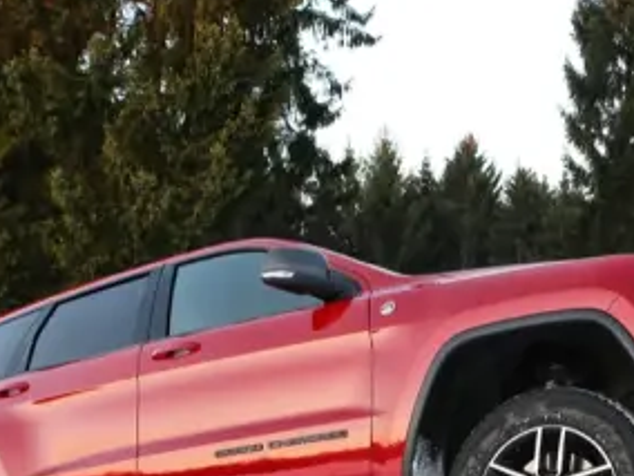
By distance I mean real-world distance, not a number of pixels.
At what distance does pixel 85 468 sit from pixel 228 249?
3.83 feet

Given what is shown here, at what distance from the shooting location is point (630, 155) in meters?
29.1

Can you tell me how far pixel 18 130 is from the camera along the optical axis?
20350 millimetres

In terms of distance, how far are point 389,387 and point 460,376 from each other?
30 cm

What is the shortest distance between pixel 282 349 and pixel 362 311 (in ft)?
1.24

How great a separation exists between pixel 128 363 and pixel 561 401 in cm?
214

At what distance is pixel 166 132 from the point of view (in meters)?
19.5

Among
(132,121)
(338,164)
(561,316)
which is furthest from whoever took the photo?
(338,164)

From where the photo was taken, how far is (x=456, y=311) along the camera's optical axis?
514cm

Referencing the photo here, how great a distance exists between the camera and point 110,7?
21453 millimetres

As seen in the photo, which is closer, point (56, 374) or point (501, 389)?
point (501, 389)

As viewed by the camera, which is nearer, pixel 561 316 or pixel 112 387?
pixel 561 316

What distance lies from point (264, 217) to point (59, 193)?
165 inches

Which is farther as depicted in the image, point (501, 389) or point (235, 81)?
point (235, 81)

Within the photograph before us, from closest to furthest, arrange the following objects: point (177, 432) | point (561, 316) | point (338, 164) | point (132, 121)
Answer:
point (561, 316) → point (177, 432) → point (132, 121) → point (338, 164)

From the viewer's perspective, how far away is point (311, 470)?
17.6 ft

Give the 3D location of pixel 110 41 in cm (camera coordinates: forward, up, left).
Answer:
(2036, 276, 287)

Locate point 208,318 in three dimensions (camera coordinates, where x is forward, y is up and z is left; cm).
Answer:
(605, -35, 46)

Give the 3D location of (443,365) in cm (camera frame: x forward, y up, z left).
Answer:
(511, -47, -47)

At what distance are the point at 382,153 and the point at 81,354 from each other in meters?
32.8

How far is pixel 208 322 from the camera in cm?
603

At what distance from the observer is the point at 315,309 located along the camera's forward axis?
5600mm

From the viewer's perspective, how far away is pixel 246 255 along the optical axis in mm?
6054
